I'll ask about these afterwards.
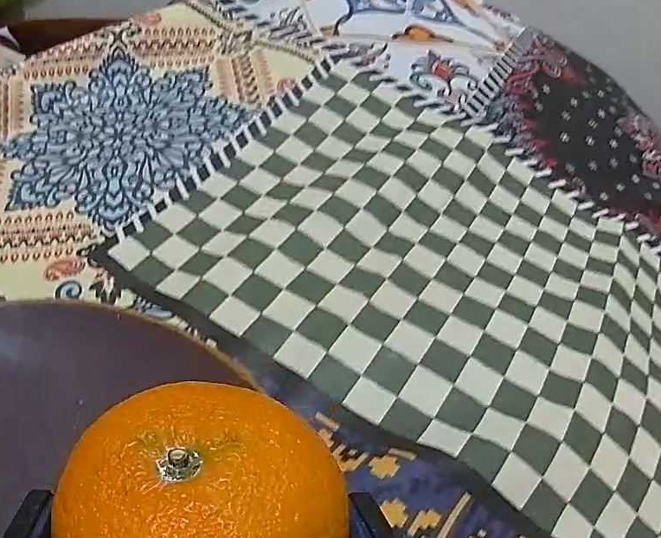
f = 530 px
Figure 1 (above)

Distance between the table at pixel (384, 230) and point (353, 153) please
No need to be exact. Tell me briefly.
~2 inches
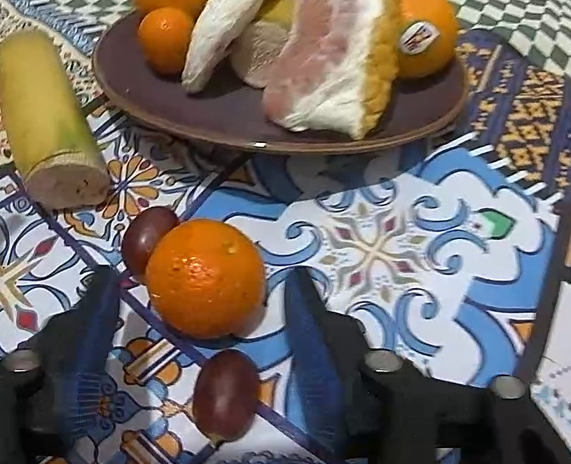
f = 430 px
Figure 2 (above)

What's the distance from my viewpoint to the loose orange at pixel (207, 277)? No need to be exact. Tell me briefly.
Around 5 inches.
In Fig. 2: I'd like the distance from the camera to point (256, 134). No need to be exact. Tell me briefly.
6 inches or so.
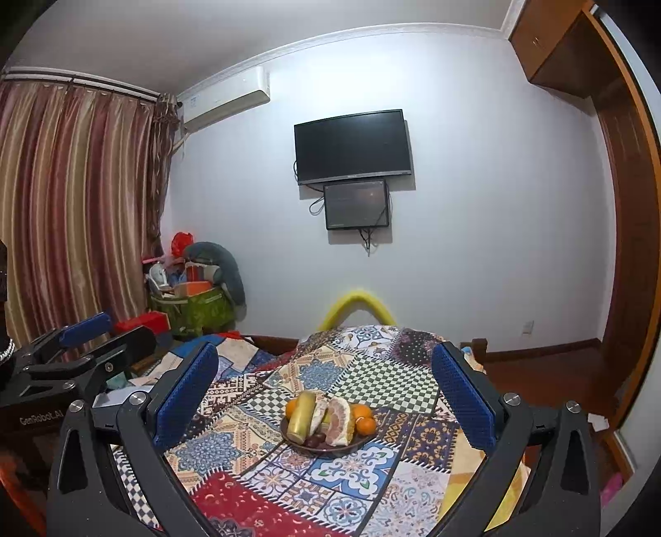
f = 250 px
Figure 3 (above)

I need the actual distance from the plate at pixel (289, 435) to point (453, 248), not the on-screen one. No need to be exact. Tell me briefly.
Roughly 56 inches.
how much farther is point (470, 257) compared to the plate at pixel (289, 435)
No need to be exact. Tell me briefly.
Just about 40 inches.
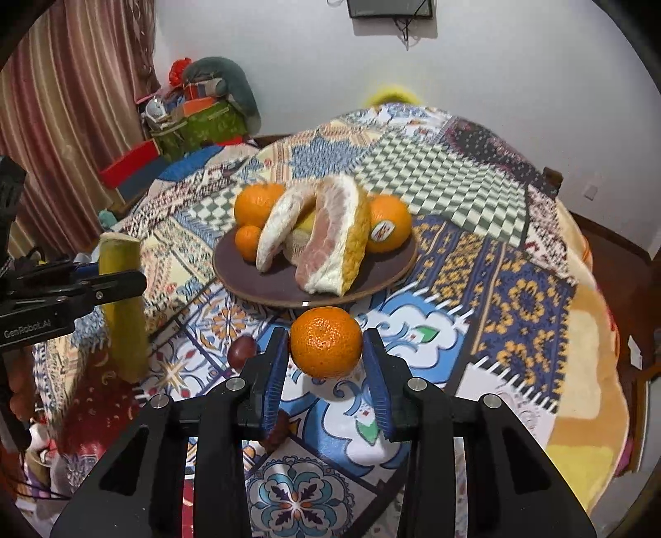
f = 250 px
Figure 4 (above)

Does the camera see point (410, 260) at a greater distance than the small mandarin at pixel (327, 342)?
yes
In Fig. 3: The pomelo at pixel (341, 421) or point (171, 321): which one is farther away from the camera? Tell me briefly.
Point (171, 321) sits farther back.
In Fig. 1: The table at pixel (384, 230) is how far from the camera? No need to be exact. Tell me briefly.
I'd estimate 9 inches.
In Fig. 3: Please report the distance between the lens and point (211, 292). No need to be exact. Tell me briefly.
68 inches, roughly.
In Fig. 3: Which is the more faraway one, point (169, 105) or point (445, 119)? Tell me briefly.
Point (169, 105) is the farther one.
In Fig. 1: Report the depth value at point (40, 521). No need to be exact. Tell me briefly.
It's 3 inches away.
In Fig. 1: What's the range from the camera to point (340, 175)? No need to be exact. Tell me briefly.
10 inches from the camera.
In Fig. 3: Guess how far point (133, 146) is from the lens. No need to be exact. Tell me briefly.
59 inches, roughly.
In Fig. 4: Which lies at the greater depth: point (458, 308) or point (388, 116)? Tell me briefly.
Point (388, 116) is deeper.
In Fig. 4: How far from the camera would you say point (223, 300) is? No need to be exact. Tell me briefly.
About 8 inches from the camera.
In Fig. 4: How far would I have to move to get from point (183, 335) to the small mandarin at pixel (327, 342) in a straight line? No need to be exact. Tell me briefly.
approx 6 inches
